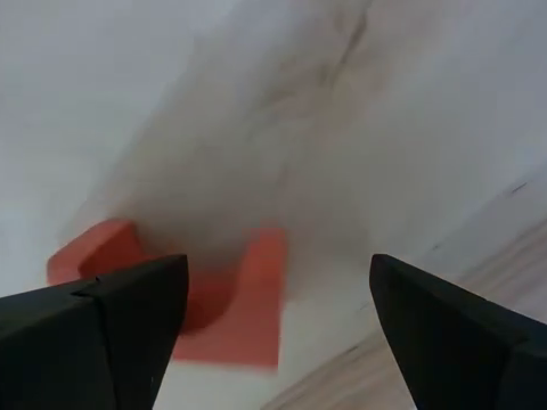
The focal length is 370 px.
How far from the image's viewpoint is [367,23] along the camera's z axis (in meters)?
0.096

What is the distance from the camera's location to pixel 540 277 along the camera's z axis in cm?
11.4

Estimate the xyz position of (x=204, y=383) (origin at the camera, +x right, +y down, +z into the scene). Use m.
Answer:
(-0.026, 0.067, 0.135)

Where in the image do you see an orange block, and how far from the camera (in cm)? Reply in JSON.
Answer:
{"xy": [253, 308], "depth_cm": 10.1}

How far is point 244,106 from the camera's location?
0.342 feet

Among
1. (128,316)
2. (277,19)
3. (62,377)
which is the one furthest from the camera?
(277,19)

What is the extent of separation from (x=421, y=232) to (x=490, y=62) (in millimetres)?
48

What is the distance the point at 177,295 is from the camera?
0.307ft

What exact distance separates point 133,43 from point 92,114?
0.080 feet

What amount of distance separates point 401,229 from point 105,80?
0.320 feet

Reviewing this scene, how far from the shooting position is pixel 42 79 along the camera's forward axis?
0.105 m

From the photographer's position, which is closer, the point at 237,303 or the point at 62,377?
the point at 62,377

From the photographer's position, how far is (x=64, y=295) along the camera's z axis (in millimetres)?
61

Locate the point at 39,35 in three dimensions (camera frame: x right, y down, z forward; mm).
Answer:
(-68, -49, 102)

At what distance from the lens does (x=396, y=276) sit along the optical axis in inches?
3.67

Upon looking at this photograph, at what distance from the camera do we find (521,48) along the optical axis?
0.315 feet

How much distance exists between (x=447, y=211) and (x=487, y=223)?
0.012 meters

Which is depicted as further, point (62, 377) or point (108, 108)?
point (108, 108)
